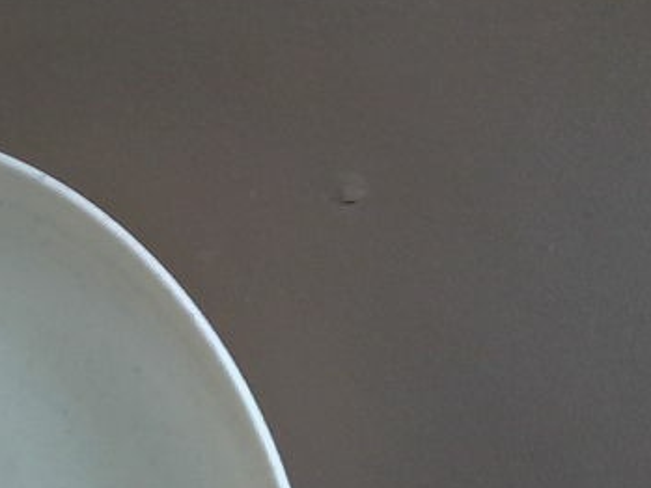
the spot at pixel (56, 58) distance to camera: 19 cm
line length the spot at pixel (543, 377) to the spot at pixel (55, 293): 10 cm
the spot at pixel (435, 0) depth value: 19 cm
